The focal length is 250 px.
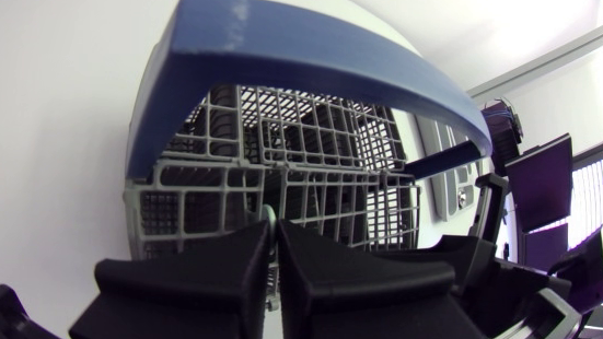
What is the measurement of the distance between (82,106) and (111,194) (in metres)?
0.095

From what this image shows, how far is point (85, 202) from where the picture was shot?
0.154m

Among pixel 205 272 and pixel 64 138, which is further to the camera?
pixel 64 138

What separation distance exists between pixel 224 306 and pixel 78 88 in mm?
266

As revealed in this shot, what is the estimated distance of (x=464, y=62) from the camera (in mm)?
939

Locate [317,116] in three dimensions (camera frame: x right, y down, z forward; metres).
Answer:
(0.014, -0.043, 0.200)

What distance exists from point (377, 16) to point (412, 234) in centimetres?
70.8

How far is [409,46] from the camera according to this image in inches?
28.02

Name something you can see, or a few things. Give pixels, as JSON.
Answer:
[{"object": "pale green utensil", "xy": [270, 215]}]

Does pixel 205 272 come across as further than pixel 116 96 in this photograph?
No

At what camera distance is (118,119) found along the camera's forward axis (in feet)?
0.615

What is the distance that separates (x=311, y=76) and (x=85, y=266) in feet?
0.764

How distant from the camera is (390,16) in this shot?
0.652 m

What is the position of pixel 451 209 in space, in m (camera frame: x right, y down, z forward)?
(0.366, 0.098, 0.519)

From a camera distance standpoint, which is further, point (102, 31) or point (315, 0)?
point (315, 0)

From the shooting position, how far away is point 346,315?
0.040 m

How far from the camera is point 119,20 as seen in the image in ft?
0.653

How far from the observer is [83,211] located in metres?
0.151
